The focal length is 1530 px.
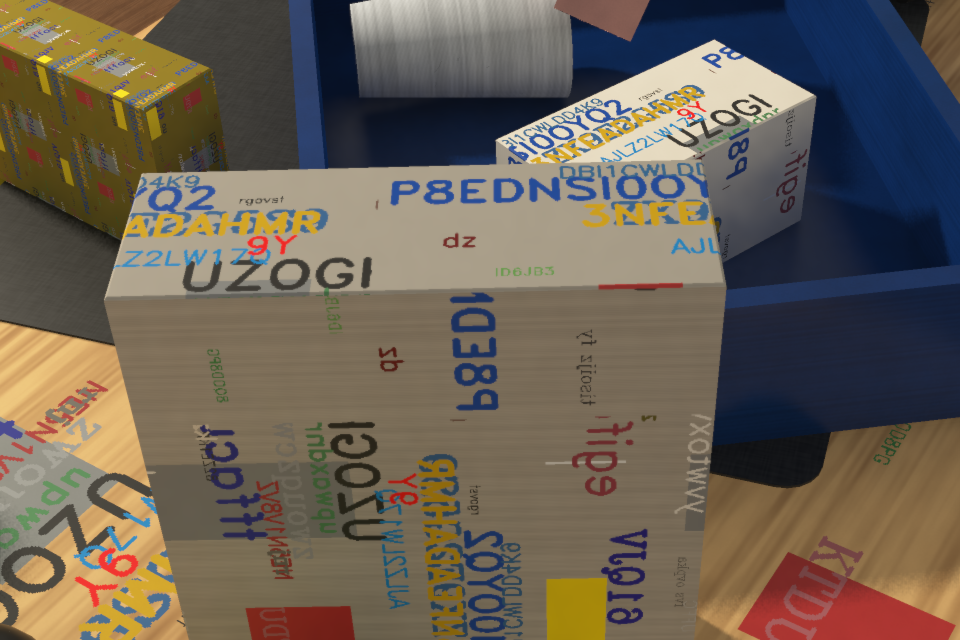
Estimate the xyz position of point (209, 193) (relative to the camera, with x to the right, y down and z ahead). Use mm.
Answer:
(-79, -37, 445)

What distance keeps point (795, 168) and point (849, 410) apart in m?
0.140

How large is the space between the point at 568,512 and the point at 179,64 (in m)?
0.347

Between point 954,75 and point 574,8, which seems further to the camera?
point 954,75

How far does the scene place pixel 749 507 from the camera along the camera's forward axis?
0.616m

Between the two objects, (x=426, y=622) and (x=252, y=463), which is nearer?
(x=252, y=463)

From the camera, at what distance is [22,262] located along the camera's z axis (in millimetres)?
752

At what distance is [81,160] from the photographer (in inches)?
29.25

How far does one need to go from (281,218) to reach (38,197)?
398 mm

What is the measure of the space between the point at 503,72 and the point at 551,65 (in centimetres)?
2.5

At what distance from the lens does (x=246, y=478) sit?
455 mm

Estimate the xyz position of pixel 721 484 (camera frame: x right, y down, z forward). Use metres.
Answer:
(0.099, 0.067, 0.626)

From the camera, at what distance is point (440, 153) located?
0.807 meters

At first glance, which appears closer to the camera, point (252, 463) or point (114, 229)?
point (252, 463)

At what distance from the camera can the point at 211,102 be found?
71.7 centimetres

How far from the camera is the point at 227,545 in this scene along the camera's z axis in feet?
1.557

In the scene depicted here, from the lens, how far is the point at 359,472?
0.453 metres
